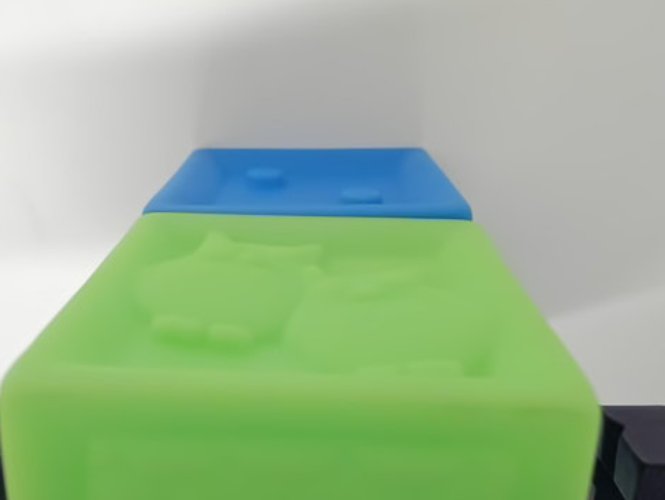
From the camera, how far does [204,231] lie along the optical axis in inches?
3.93

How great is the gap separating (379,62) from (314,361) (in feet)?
0.333

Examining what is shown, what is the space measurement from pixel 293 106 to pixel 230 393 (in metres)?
0.105

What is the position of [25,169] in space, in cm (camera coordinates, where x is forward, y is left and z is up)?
(16.4, 7.2, 1.9)

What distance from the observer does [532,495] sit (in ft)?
0.227

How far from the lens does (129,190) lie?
166 mm

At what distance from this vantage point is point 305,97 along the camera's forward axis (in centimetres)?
16.0

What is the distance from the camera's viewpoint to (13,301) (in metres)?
0.175

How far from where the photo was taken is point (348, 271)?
0.293 feet

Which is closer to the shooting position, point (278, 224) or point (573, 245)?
point (278, 224)

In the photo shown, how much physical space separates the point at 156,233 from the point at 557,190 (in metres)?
0.104

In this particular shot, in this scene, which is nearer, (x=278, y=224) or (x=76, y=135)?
(x=278, y=224)

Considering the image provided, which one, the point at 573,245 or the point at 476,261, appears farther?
the point at 573,245

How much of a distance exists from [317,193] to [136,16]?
63mm

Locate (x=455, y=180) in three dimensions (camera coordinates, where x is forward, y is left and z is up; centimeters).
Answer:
(16.6, -2.9, 1.6)

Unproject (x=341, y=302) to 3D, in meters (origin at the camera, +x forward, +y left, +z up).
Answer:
(0.081, -0.001, -0.006)

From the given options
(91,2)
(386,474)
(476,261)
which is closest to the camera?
(386,474)

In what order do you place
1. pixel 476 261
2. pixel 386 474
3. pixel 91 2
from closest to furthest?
1. pixel 386 474
2. pixel 476 261
3. pixel 91 2

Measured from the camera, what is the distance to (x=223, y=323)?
0.077 meters

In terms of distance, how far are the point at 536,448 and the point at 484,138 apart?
10.7cm

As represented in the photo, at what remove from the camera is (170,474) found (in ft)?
0.221

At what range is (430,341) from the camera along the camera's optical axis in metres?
0.075
